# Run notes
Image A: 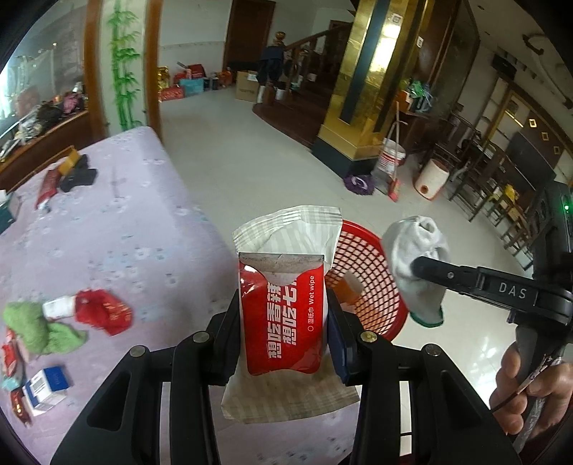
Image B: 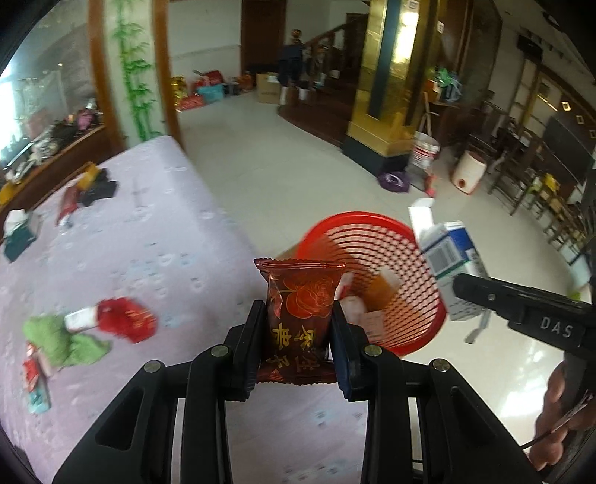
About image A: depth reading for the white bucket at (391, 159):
1.88 metres
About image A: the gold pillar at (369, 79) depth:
1.26 metres
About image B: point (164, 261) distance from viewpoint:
0.29 metres
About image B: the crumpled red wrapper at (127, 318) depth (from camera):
0.21 metres
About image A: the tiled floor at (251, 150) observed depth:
1.95 metres
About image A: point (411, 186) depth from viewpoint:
2.14 metres
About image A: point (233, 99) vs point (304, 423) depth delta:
2.80 metres
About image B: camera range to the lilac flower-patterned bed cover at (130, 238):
0.31 metres
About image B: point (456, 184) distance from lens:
1.91 metres
